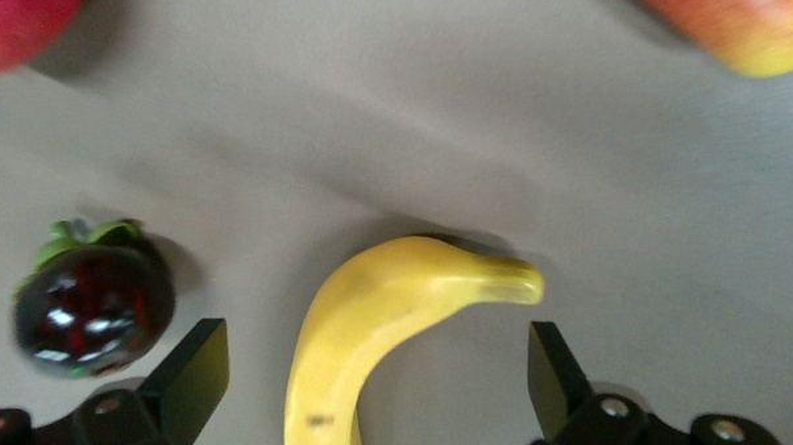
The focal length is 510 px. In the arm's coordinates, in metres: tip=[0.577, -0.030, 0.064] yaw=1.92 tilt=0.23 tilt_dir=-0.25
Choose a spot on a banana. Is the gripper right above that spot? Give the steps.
Banana: at (403, 285)
Spot straight below the gripper: (395, 291)
Error right in the picture ≈ 0.003 m
Error up in the picture ≈ 0.002 m
Picture right, in the arm's axes = (cos(yaw), sin(yaw)) = (cos(1.92), sin(1.92)) = (-0.342, 0.940)
Picture up, in the arm's axes = (-sin(yaw), cos(yaw)) = (-0.940, -0.342)
Move = error right · picture right + error up · picture up = 0.003 · (-0.342, 0.940) + 0.002 · (-0.940, -0.342) = (-0.003, 0.002) m
New position = tip + move = (0.577, -0.030) + (-0.003, 0.002) = (0.574, -0.028) m
Length of the move = √((-0.003)² + 0.002²) = 0.004 m
Lined up (within 0.02 m)? 0.004 < 0.02, so yes
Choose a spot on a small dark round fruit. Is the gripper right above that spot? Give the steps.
Small dark round fruit: at (96, 308)
Spot straight below the gripper: (395, 291)
Error right in the picture ≈ -0.121 m
Error up in the picture ≈ -0.009 m
Picture right, in the arm's axes = (cos(yaw), sin(yaw)) = (cos(1.92), sin(1.92)) = (-0.342, 0.940)
Picture up, in the arm's axes = (-sin(yaw), cos(yaw)) = (-0.940, -0.342)
Move = error right · picture right + error up · picture up = -0.121 · (-0.342, 0.940) + (-0.009) · (-0.940, -0.342) = (0.050, -0.111) m
New position = tip + move = (0.577, -0.030) + (0.050, -0.111) = (0.627, -0.141) m
Length of the move = √(0.050² + (-0.111)²) = 0.122 m
Lined up (within 0.02 m)? 0.122 ≥ 0.02, so no
